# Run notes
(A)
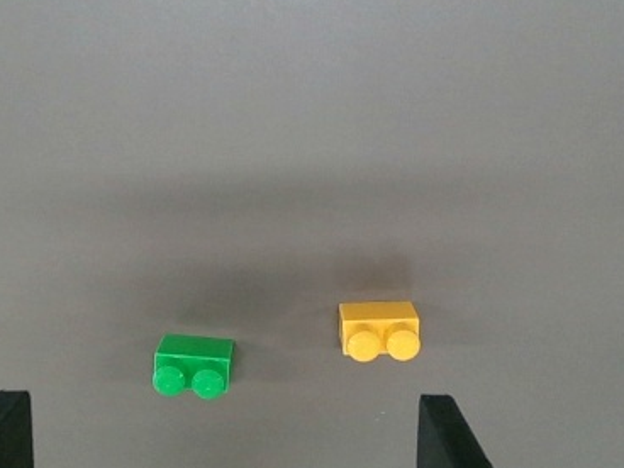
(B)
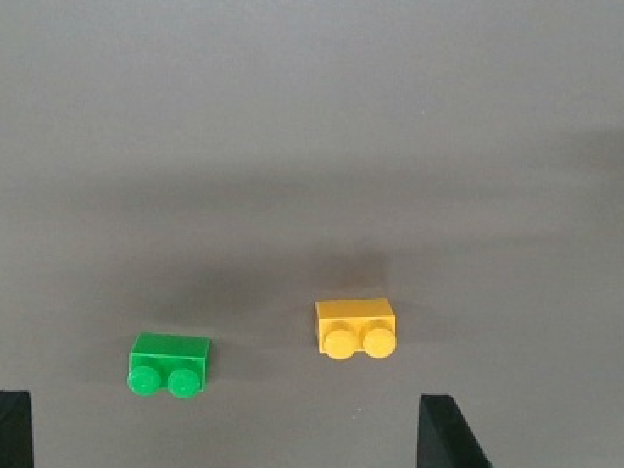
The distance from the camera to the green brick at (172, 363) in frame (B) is 21 in.
